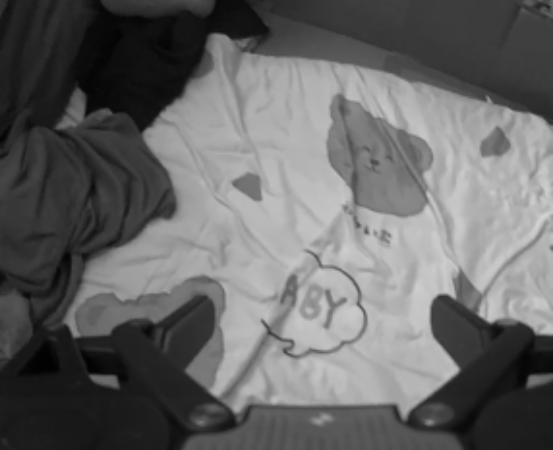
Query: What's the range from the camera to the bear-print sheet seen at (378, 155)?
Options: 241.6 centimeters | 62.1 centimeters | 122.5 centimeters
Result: 62.1 centimeters
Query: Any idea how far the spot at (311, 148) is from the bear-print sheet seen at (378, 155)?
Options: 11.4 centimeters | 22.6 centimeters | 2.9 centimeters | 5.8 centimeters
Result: 11.4 centimeters
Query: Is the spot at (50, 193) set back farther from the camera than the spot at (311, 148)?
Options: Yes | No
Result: No
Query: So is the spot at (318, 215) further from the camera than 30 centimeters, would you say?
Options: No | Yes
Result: Yes
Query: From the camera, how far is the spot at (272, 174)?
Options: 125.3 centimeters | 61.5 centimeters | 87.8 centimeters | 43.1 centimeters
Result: 61.5 centimeters
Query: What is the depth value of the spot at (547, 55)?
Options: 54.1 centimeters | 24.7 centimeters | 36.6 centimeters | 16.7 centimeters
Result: 54.1 centimeters
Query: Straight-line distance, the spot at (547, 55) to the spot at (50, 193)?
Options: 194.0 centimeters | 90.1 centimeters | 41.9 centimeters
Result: 90.1 centimeters
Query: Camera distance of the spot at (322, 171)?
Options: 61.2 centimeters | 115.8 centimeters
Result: 61.2 centimeters
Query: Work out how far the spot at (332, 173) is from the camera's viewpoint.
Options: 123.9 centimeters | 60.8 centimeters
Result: 60.8 centimeters
